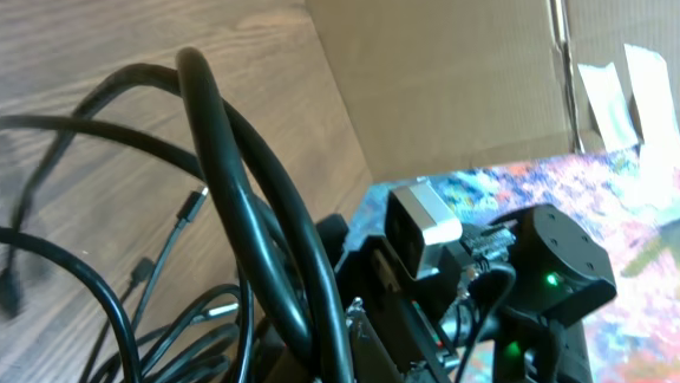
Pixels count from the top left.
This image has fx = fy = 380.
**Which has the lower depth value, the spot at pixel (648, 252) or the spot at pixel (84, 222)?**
spot at pixel (84, 222)

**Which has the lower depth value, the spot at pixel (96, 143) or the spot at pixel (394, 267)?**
spot at pixel (394, 267)

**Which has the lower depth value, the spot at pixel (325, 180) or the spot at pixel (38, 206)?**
spot at pixel (38, 206)

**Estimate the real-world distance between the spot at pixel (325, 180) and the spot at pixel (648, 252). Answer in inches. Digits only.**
27.0

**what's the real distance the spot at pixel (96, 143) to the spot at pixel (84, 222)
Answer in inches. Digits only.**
3.1

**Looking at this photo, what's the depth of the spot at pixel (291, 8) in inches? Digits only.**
28.6

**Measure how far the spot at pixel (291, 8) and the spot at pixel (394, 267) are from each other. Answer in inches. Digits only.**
24.9

